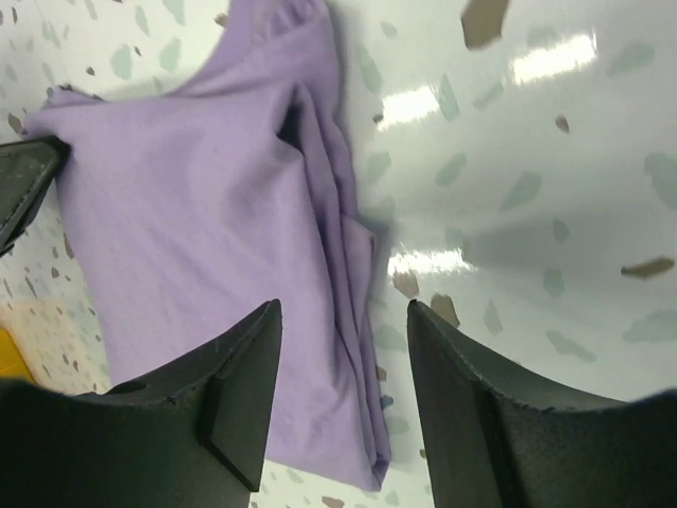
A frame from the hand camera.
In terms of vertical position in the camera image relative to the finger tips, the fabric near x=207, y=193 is further up.
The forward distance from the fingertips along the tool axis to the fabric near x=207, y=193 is 2.5in.
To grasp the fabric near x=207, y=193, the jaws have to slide left.
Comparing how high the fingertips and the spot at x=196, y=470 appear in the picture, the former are higher.
